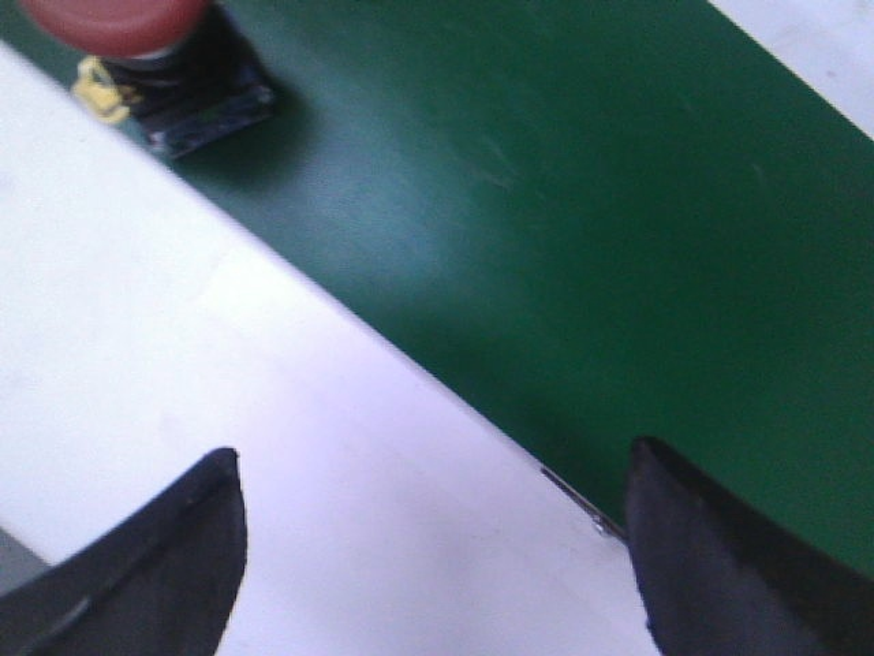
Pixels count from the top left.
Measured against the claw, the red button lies left.
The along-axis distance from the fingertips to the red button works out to 1cm.
